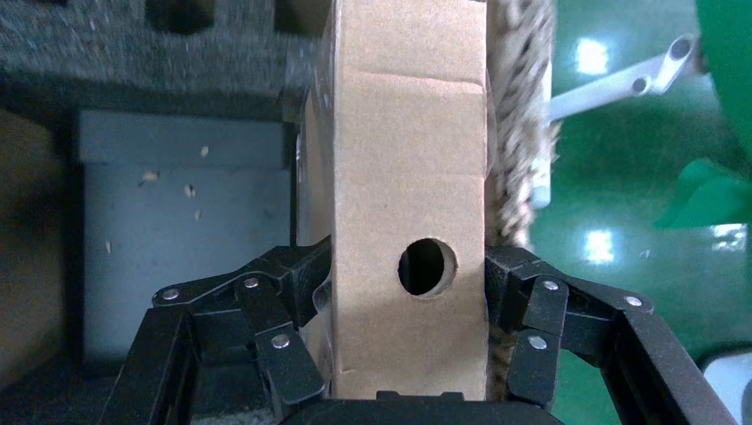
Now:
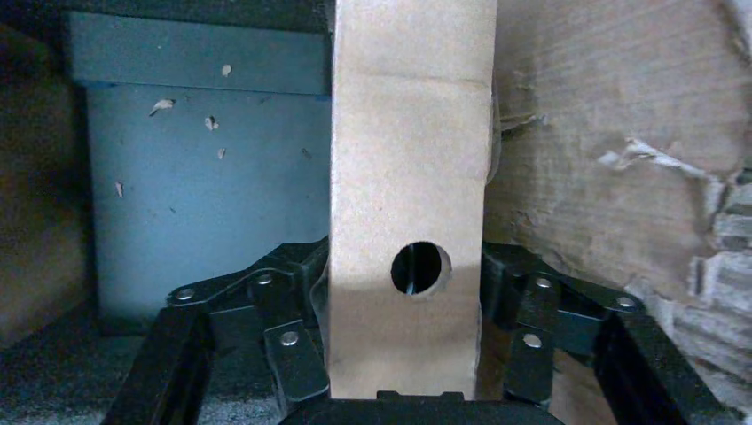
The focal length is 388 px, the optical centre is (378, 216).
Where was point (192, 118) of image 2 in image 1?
[174, 187]
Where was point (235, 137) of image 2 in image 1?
[209, 202]
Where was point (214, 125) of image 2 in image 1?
[192, 192]
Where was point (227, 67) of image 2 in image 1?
[205, 148]
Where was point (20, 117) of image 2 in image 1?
[29, 191]
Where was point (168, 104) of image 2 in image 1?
[154, 177]
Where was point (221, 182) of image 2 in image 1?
[197, 239]
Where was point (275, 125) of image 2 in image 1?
[243, 191]
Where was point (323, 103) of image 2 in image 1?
[283, 174]
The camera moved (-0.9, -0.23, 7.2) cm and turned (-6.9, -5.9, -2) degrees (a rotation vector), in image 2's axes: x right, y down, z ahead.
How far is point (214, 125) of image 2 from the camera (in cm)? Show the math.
Same point in image 1: (192, 192)
Lens distortion: small
Corrected for the turn = (192, 192) rotated by (6.9, 5.9, 2) degrees = (238, 141)
Shift in x = 238 - 214 = 24 px
Pixels from centre = 238 - 378 = -140 px
Depth = (focal length * move right - pixels from centre * move ahead) / shift = (388 * (-0.9) - (-140) * 7.2) / 24 = (-349.2 - (-1008)) / 24 = 658.8 / 24 = 27.4 cm
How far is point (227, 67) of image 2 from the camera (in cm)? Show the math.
Same point in image 1: (205, 148)
Lens distortion: small
Corrected for the turn = (205, 148) rotated by (6.9, 5.9, 2) degrees = (250, 97)
Shift in y = 97 - 67 = 30 px
Pixels from centre = 97 - 216 = -119 px
Depth = (focal length * move down - pixels from centre * move ahead) / shift = (388 * (-0.23) - (-119) * 7.2) / 30 = (-89.24 - (-856.8)) / 30 = 767.56 / 30 = 25.6 cm
